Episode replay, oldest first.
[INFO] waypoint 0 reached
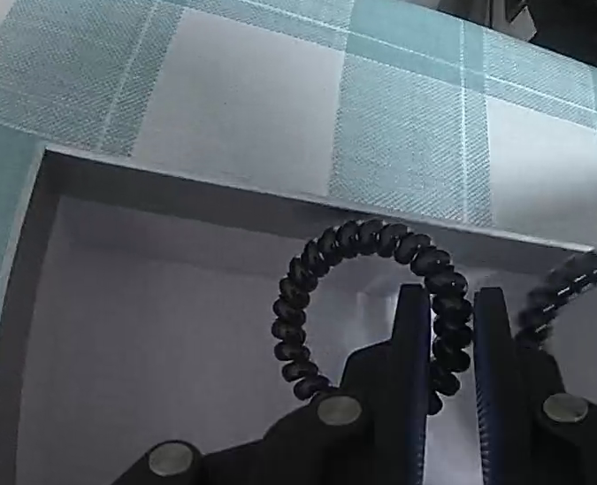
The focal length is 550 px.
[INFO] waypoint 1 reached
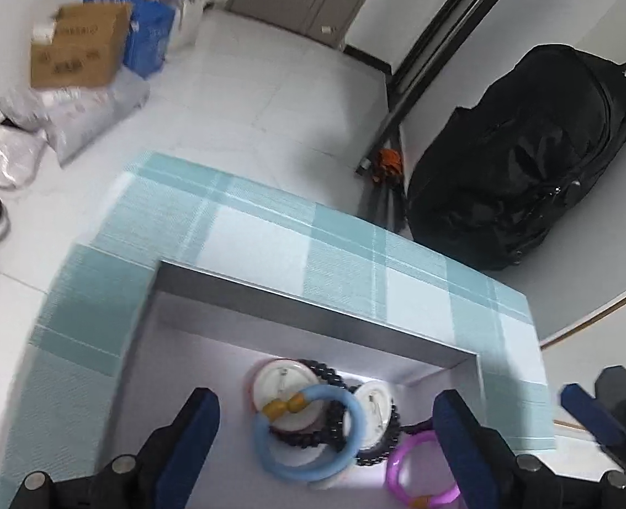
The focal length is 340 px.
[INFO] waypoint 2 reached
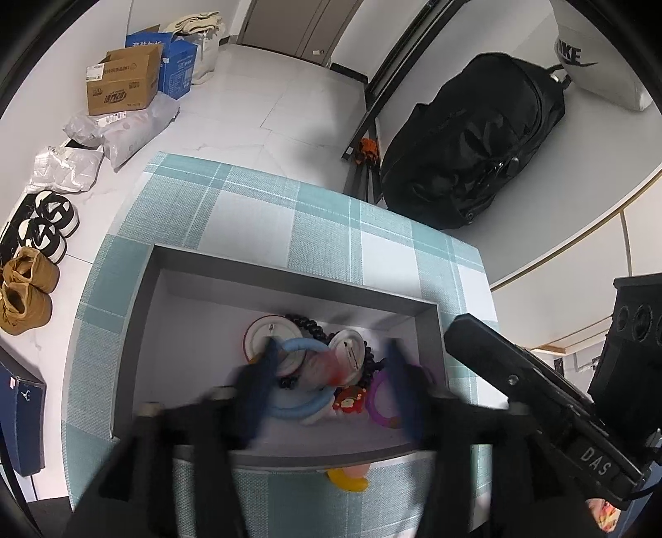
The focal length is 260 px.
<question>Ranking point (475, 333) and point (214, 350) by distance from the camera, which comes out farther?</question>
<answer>point (214, 350)</answer>
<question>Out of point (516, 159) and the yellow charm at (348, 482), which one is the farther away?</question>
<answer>point (516, 159)</answer>
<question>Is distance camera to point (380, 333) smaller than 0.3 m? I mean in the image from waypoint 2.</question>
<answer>yes</answer>
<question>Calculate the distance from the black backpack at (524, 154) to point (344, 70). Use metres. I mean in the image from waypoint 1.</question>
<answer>around 1.745 m</answer>
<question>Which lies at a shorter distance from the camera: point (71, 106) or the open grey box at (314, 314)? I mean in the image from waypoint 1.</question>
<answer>the open grey box at (314, 314)</answer>
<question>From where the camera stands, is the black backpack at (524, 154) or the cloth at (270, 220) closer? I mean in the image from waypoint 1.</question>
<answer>the cloth</answer>
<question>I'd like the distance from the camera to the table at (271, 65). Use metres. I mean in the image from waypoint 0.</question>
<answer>around 0.214 m</answer>
